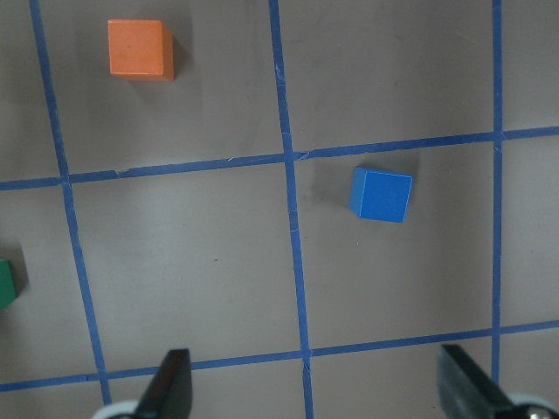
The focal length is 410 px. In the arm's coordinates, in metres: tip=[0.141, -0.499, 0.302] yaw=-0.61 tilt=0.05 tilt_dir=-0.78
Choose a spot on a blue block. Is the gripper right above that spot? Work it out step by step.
Blue block: at (379, 192)
Where the gripper would land: (280, 228)
Offset right in the picture ≈ 0.099 m
Offset up in the picture ≈ 0.043 m
Picture right, in the arm's axes = (cos(yaw), sin(yaw)) = (cos(-0.61), sin(-0.61)) = (0.820, -0.573)
Picture up, in the arm's axes = (-sin(yaw), cos(yaw)) = (0.573, 0.820)
Move = offset right × picture right + offset up × picture up = 0.099 × (0.820, -0.573) + 0.043 × (0.573, 0.820) = (0.106, -0.021) m
New position = tip + move = (0.141, -0.499) + (0.106, -0.021) = (0.247, -0.520) m
Distance to move = √(0.106² + (-0.021)²) = 0.108 m
Lined up (within 0.02 m)? 0.108 ≥ 0.02, so no
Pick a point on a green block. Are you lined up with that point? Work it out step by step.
Green block: at (6, 283)
Where the gripper would land: (280, 228)
Offset right in the picture ≈ -0.306 m
Offset up in the picture ≈ -0.051 m
Picture right, in the arm's axes = (cos(yaw), sin(yaw)) = (cos(-0.61), sin(-0.61)) = (0.820, -0.573)
Picture up, in the arm's axes = (-sin(yaw), cos(yaw)) = (0.573, 0.820)
Move = offset right × picture right + offset up × picture up = -0.306 × (0.820, -0.573) + (-0.051) × (0.573, 0.820) = (-0.280, 0.134) m
New position = tip + move = (0.141, -0.499) + (-0.280, 0.134) = (-0.139, -0.365) m
Distance to move = √((-0.280)² + 0.134²) = 0.310 m
Lined up (within 0.02 m)? 0.310 ≥ 0.02, so no
